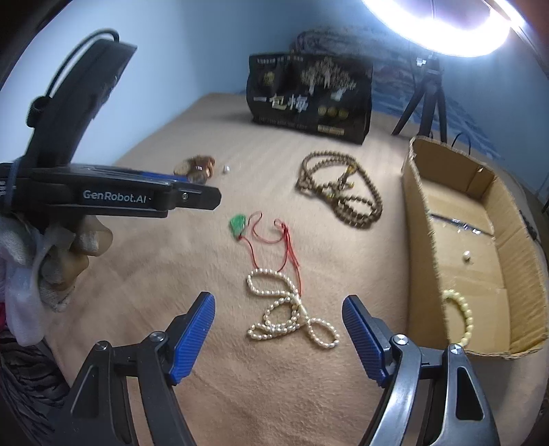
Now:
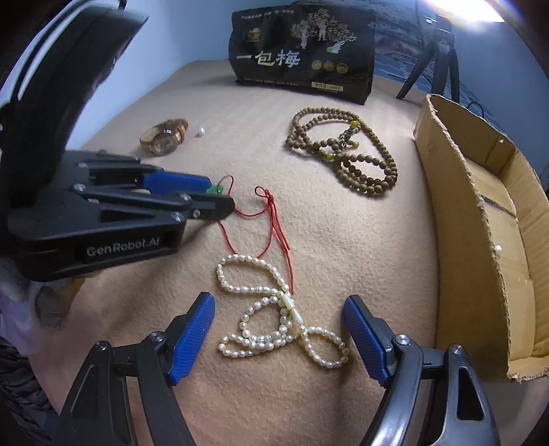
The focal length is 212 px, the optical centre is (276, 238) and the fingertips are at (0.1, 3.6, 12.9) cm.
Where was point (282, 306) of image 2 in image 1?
[293, 304]
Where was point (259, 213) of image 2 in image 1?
[278, 240]
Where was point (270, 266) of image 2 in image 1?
[285, 277]
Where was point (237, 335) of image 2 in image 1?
[262, 324]
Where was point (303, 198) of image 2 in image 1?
[309, 229]
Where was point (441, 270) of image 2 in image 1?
[411, 280]
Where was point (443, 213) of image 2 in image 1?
[413, 239]
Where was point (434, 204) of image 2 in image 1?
[410, 230]
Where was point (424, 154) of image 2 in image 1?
[406, 190]
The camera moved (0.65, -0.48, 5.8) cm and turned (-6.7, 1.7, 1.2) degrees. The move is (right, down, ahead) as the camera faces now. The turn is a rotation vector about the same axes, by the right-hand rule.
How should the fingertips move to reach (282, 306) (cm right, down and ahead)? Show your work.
Match in image 1: (293, 304)
Lens distortion: small
Corrected for the turn = (293, 304) rotated by (6.7, -1.7, -1.2) degrees = (287, 277)
Parallax in y = 277 - 306 = -29 px
Pixels from centre = 277 - 238 = 39 px
Depth = (focal length * move down - pixels from centre * move ahead) / parallax = (212 * (-0.48) - 39 * 5.8) / (-29) = (-101.76 - 226.2) / (-29) = -327.96 / (-29) = 11.3 cm
Right of the camera ~ 0.3 cm
Down from the camera ~ 3.8 cm
Offset = (right, down, depth) - fingertips = (0.3, 3.8, 11.3) - (0.1, 3.6, 12.9) = (0.2, 0.2, -1.6) cm
Would the fingertips close on that exact spot? yes
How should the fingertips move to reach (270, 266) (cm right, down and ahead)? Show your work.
Match in image 1: (285, 277)
Lens distortion: small
Corrected for the turn = (285, 277) rotated by (6.7, -1.7, -1.2) degrees = (279, 252)
Parallax in y = 252 - 266 = -14 px
Pixels from centre = 252 - 238 = 14 px
Depth = (focal length * move down - pixels from centre * move ahead) / parallax = (212 * (-0.48) - 14 * 5.8) / (-14) = (-101.76 - 81.2) / (-14) = -182.96 / (-14) = 13.1 cm
Right of the camera = (x - centre x) * depth / focal length = (270 - 276) * 13.1 / 212 = -0.4 cm
Down from the camera = (y - centre y) * depth / focal length = (266 - 238) * 13.1 / 212 = 1.7 cm
Offset = (right, down, depth) - fingertips = (-0.4, 1.7, 13.1) - (0.1, 3.6, 12.9) = (-0.5, -1.9, 0.2) cm
Would the fingertips close on that exact spot? no
